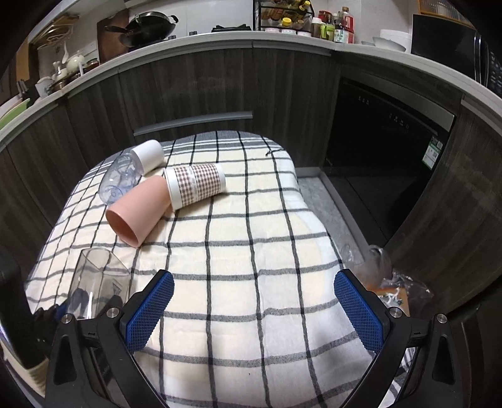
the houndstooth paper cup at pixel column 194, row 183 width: 2.2 in
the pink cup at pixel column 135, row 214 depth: 8.8 in
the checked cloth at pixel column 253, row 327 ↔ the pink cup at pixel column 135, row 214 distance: 8.0 in
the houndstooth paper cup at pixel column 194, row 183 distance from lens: 11.0 in
